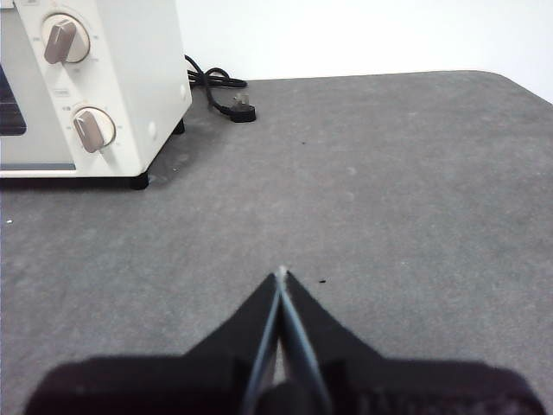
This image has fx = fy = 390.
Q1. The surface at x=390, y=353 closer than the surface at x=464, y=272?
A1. yes

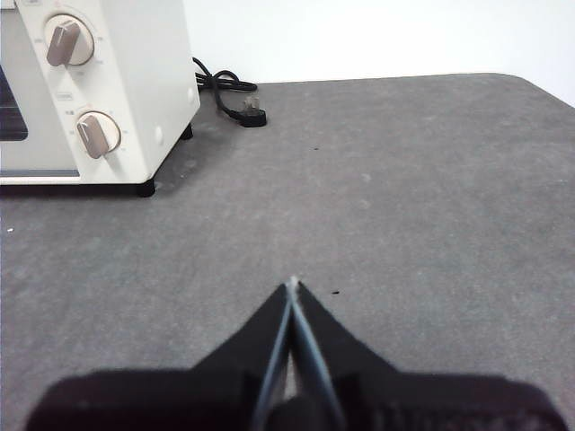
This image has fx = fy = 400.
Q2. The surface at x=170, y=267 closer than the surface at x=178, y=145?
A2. yes

